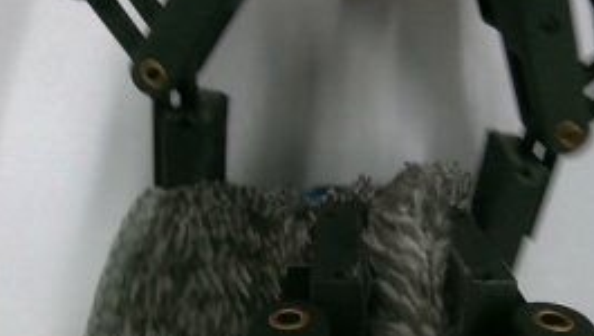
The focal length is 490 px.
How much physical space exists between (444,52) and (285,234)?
3.99 inches

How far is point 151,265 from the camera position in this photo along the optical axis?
0.087 meters

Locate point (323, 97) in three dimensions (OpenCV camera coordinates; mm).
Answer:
(9, -22, 158)

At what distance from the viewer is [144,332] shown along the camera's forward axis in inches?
3.25

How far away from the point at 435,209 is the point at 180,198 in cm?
4.7

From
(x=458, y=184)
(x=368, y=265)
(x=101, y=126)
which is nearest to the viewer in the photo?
(x=368, y=265)

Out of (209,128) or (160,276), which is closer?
(160,276)

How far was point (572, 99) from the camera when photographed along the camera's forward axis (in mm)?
96

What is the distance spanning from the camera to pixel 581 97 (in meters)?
0.096

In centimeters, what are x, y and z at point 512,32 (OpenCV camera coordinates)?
(4.4, -2.8, 9.7)

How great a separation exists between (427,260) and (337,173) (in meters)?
0.073

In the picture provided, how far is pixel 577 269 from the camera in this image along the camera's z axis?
0.133 metres

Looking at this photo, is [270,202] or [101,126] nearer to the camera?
[270,202]

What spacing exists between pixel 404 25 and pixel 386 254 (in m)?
0.109

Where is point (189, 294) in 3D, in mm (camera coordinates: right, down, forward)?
(-18, 22, 84)

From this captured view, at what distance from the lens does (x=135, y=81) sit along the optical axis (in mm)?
111

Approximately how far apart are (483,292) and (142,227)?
6.1 centimetres

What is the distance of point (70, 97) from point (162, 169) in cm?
7.0

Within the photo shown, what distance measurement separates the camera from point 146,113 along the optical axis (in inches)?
6.29

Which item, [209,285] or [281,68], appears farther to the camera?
[281,68]

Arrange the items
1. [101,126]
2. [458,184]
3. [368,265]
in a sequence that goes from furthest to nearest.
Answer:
[101,126], [458,184], [368,265]

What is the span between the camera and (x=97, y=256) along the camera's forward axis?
144 mm

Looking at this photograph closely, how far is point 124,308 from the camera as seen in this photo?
8.6 cm
